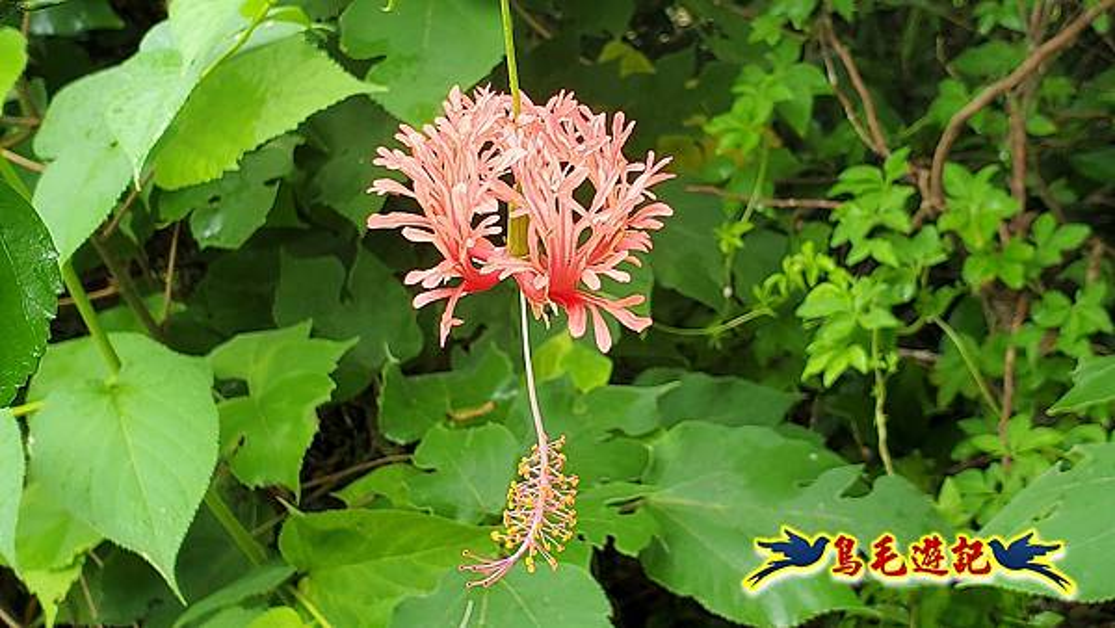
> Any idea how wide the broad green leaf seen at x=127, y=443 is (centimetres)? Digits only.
6.9
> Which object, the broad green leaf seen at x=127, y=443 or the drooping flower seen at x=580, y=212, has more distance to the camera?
broad green leaf
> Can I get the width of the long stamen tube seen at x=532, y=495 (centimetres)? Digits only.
1.7
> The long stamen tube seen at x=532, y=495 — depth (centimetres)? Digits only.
54.5
